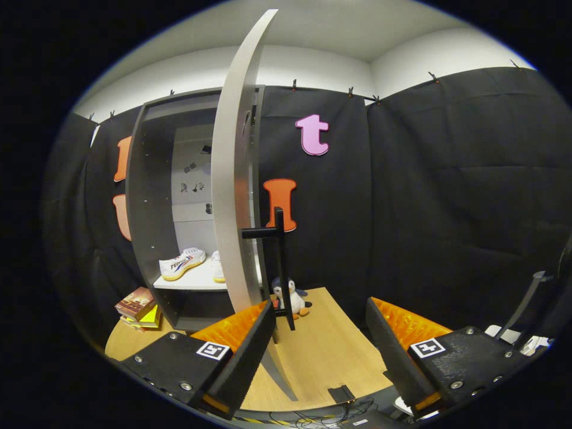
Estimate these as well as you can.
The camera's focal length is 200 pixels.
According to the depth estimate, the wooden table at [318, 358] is 49.5 centimeters from the camera.
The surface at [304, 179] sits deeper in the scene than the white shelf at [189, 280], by 54.8 centimeters.
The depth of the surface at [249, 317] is 11.7 centimeters.
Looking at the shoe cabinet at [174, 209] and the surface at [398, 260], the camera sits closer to the shoe cabinet at [174, 209].
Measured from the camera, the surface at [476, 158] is 46.6 centimeters away.
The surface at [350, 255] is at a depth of 112.6 centimeters.
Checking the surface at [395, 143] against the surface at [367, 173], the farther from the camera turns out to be the surface at [367, 173].
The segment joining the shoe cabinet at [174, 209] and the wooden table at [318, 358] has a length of 83.2 centimeters.
